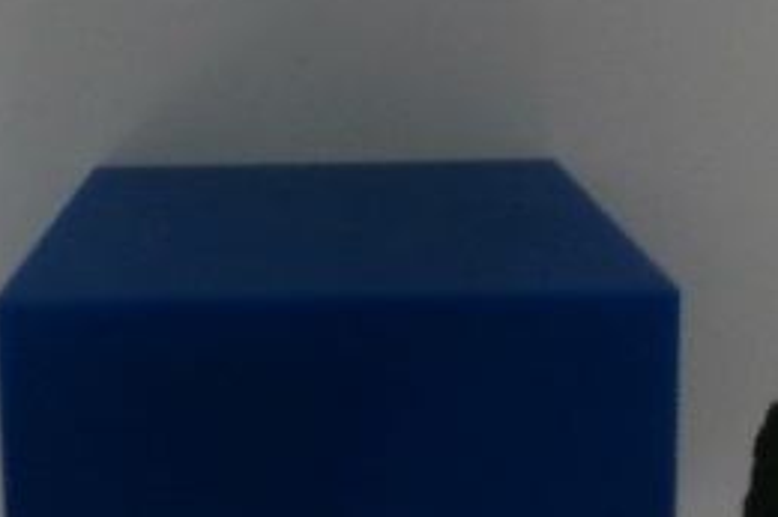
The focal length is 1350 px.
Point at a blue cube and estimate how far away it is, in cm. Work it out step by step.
Pixel: (342, 354)
Edge pixels: (1, 416), (674, 416)
Apparent size = 674 - 1 = 673 px
Actual size ≈ 5.5 cm
Distance from the camera = focal length · actual size / apparent size = 1350 · 5.5 / 673 = 11.0 cm
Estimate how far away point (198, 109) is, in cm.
16.0
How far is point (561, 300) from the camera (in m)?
0.108
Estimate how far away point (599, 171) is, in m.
0.158
